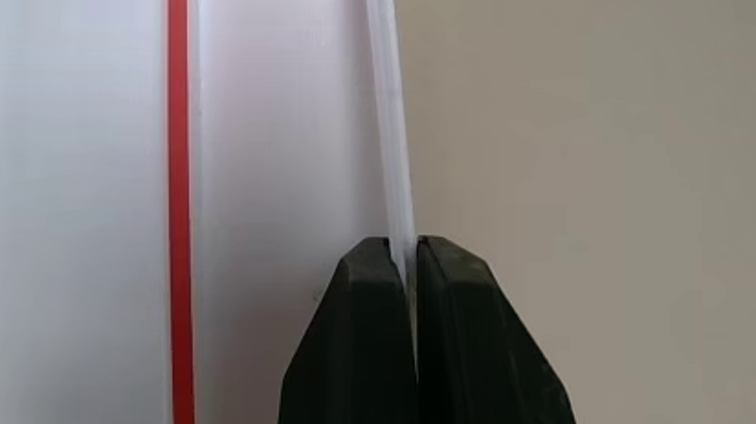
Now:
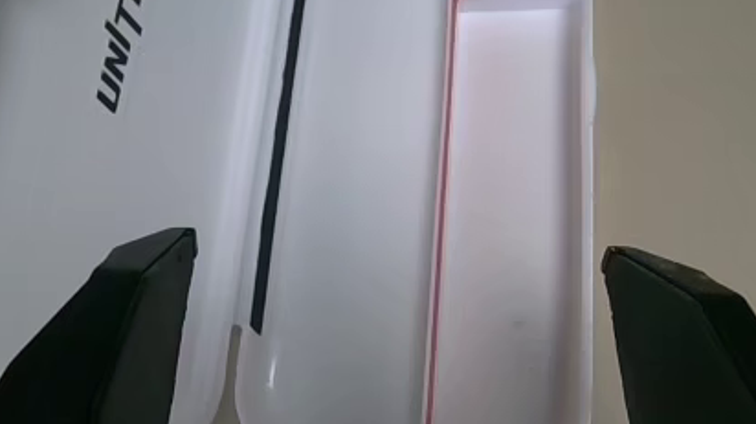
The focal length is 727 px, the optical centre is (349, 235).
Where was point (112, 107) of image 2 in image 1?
out of view
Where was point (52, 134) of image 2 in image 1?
out of view
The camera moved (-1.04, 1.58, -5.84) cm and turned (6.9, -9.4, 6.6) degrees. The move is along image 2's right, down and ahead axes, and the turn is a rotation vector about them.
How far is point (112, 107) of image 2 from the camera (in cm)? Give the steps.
Match in image 1: out of view, so can't triangulate
Depth ≈ 16.8 cm
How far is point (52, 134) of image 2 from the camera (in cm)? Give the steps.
Match in image 1: out of view, so can't triangulate
Depth ≈ 15.3 cm
